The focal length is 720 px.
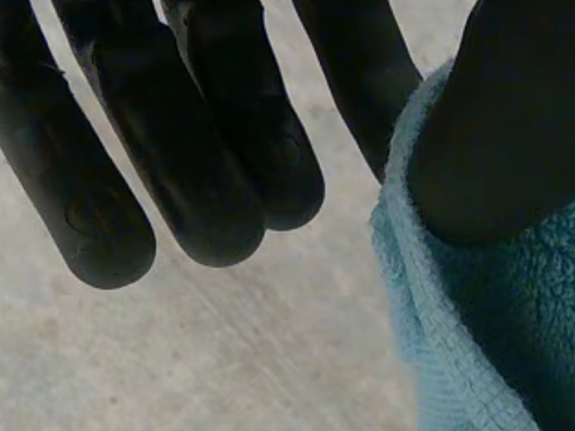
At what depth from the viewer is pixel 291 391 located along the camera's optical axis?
687mm

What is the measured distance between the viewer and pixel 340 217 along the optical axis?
0.74 m

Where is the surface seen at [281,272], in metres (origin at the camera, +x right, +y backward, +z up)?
(-0.005, -0.711, -0.057)

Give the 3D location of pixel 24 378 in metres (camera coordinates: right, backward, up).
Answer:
(-0.235, -0.638, -0.147)

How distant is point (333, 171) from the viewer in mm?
746

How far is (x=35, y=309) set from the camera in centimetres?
65.3

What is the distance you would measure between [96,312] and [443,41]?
471 millimetres

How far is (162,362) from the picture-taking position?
2.189 ft

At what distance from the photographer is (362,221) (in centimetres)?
74.2

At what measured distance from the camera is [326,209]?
73.5 centimetres

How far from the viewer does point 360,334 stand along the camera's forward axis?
715mm

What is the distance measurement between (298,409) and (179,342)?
13.2 centimetres

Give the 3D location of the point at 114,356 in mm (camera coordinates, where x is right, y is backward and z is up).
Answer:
(-159, -659, -131)

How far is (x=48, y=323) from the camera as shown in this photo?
65.3 centimetres
